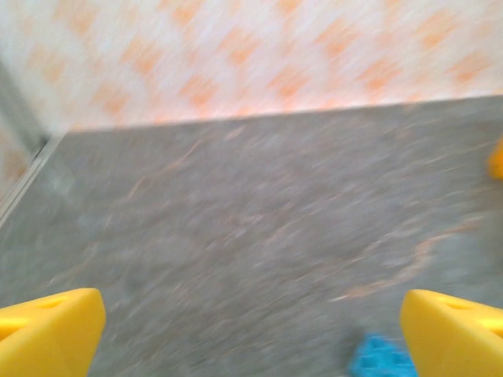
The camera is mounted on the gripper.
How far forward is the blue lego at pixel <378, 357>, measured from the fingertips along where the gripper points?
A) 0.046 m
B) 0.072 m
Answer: B)
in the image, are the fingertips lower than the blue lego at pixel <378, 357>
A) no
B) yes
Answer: A)
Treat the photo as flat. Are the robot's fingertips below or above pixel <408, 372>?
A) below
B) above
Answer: B)
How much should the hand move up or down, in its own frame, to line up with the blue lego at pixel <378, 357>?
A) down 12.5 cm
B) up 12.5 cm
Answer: A)
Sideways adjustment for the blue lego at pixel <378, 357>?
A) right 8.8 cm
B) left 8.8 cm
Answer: A)
